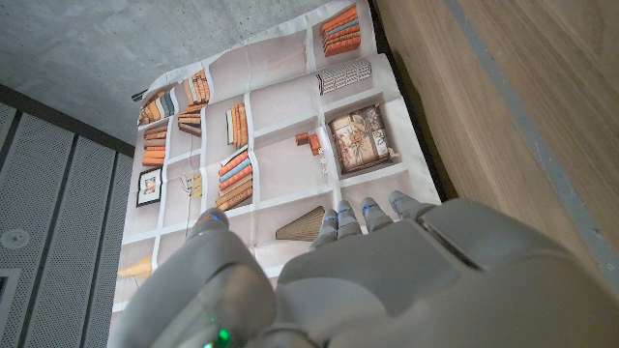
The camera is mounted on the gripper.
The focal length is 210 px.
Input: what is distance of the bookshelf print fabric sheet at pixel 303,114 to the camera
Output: 54.9 centimetres
